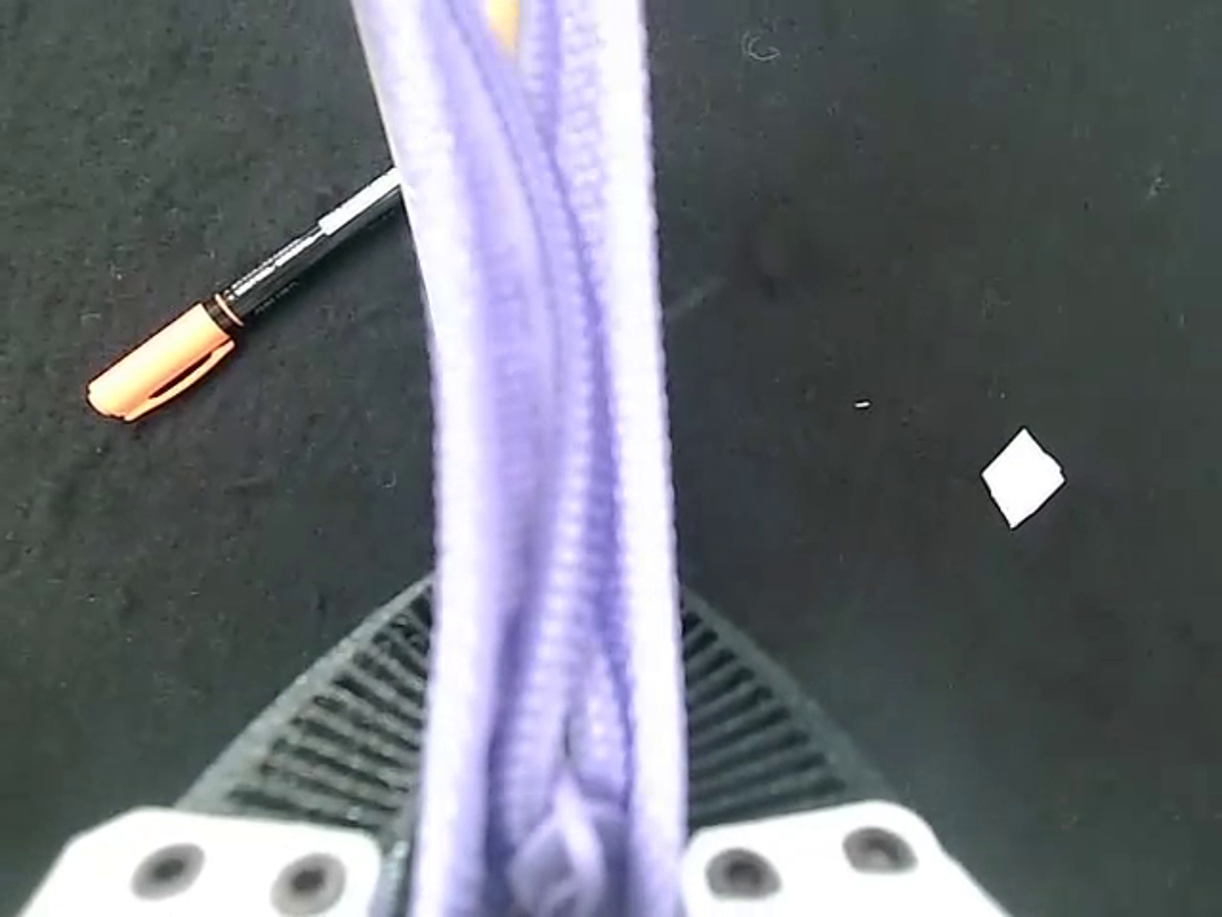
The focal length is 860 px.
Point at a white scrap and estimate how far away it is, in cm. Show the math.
Location: (1024, 478)
Edges: (996, 503), (1046, 453)
Size in pixels = √((1046 − 996)² + (503 − 453)²) = 71 px
True size ≈ 2.2 cm
Distance = focal length × true size ÷ size in pixels = 860 × 2.2 ÷ 71 = 26.6 cm
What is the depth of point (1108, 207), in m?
0.27
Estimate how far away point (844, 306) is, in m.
0.26
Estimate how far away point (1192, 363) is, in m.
0.27
